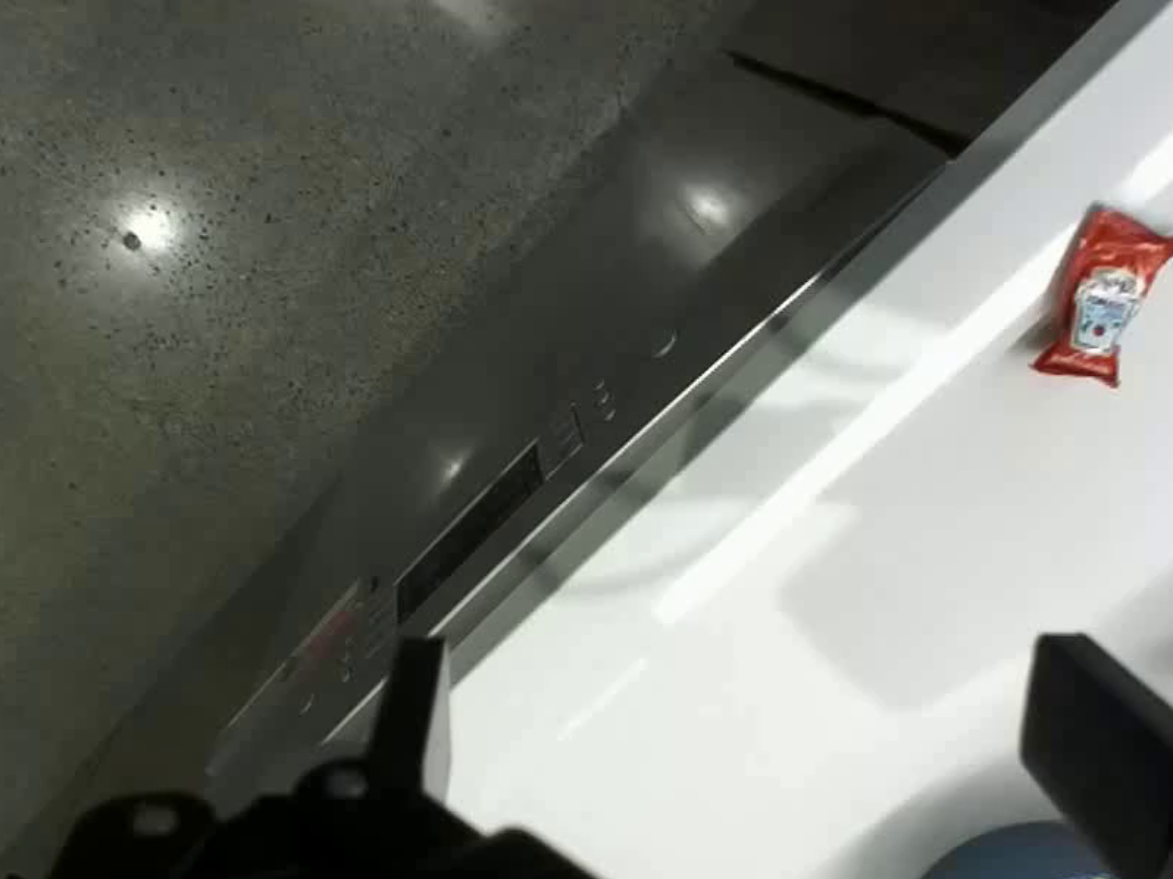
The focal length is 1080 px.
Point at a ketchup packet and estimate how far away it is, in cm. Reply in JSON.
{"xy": [1107, 303], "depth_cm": 42.5}
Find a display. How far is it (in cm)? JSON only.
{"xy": [471, 532], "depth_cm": 58.9}
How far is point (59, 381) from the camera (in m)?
1.340
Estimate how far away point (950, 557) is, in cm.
48.6
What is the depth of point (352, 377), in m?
1.340
